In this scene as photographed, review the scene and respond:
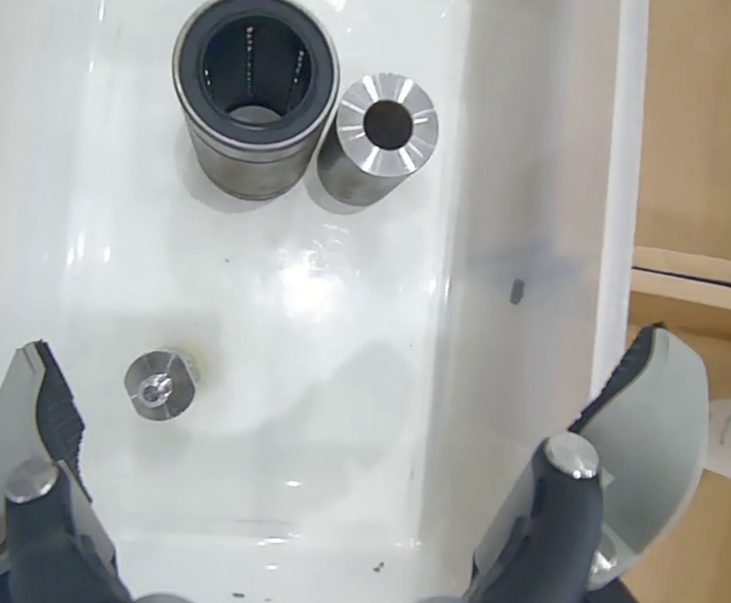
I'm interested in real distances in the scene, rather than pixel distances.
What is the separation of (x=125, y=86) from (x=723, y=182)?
303 mm

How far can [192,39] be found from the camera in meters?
0.148

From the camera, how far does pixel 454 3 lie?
23.9 cm

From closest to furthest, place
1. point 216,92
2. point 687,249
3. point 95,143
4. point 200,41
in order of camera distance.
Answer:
point 200,41 < point 216,92 < point 95,143 < point 687,249

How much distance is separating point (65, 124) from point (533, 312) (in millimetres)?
204

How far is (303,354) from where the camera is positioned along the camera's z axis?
0.223 meters

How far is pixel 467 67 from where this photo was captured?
240 mm

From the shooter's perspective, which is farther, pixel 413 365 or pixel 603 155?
pixel 413 365

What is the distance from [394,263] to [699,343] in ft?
0.555

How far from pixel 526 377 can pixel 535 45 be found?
0.416 ft

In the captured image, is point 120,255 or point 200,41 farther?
point 120,255

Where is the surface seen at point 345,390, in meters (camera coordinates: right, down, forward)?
(-0.011, 0.042, 0.227)

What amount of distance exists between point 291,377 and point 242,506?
0.062 meters

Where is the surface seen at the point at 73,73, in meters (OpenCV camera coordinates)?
(-0.126, -0.098, 0.200)

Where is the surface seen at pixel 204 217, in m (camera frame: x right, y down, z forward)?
(-0.073, -0.037, 0.214)

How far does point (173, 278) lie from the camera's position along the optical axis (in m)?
0.210

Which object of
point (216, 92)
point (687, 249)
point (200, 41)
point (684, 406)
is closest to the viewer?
point (684, 406)

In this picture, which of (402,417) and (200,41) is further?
(402,417)

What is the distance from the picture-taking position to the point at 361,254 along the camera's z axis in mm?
229

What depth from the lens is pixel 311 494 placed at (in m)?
0.223

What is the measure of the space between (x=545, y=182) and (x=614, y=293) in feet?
0.172

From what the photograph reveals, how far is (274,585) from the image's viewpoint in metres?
0.218

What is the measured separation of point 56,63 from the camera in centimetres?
19.7
